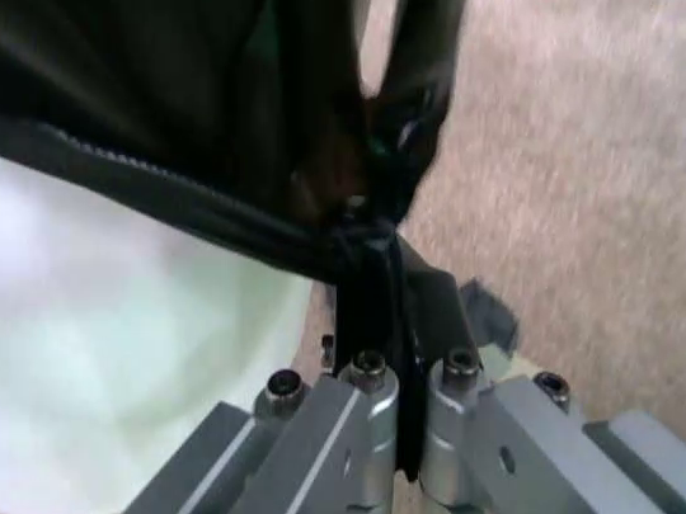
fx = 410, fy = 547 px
Length of the straight line joining the spot at (644, 196) and the spot at (516, 353) (cm)? 15
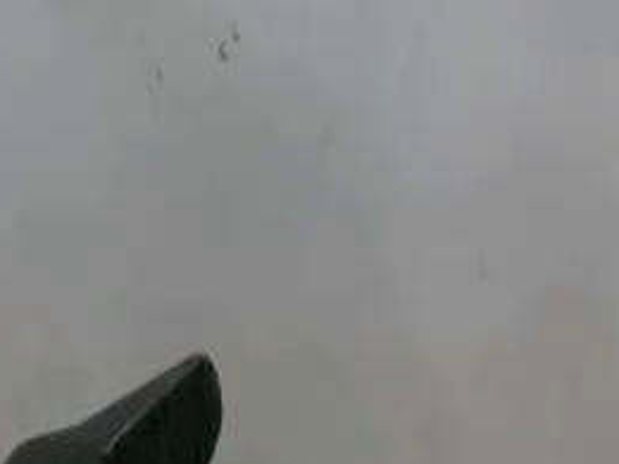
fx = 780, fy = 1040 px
Length of the straight line joining the spot at (115, 5) and the spot at (229, 284) (cm)? 13
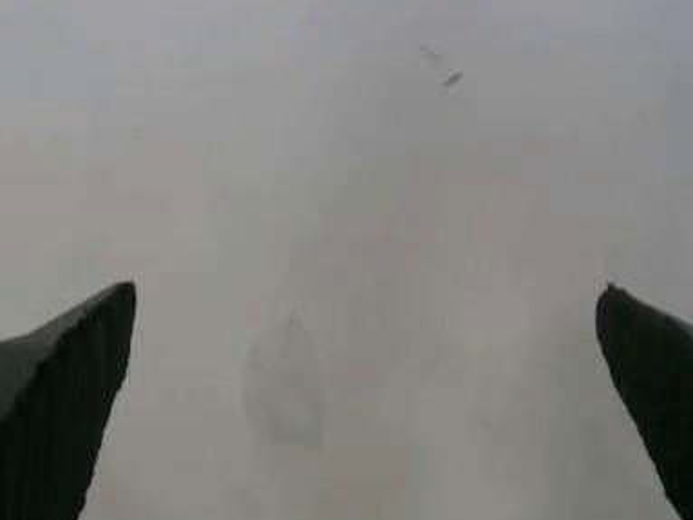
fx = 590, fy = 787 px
Length of the straight line joining the spot at (366, 307) and the spot at (690, 93) (cm)? 24
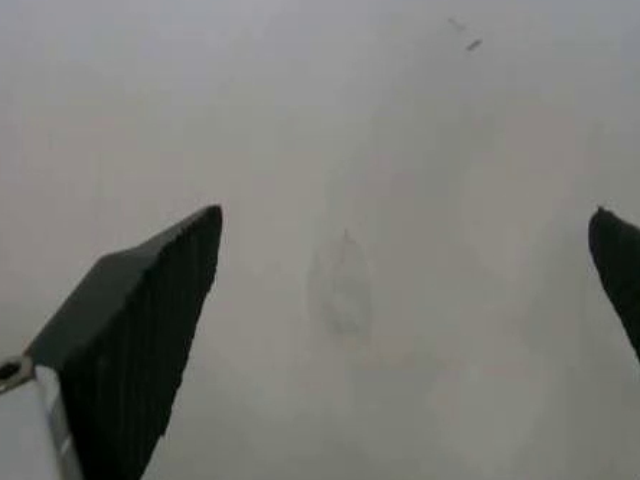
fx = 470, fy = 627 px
Length of the straight line joining the spot at (10, 61) and the spot at (384, 19) (cm)? 34
